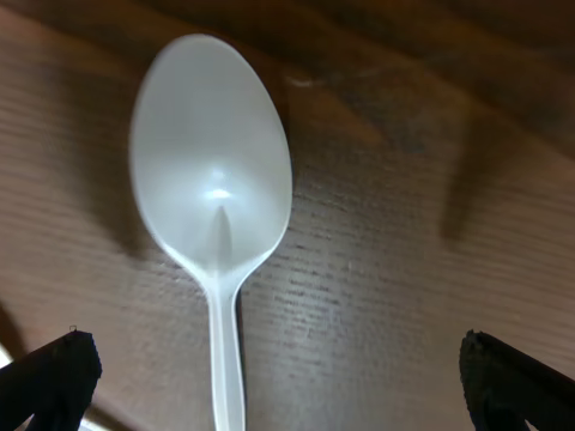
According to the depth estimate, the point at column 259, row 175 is 4 inches from the camera.
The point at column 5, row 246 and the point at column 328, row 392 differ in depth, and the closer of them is the point at column 5, row 246.
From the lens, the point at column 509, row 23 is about 3 inches away.
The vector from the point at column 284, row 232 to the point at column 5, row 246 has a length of 3 inches.
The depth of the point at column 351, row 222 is 4 inches.
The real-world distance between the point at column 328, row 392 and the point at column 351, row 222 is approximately 3 inches.
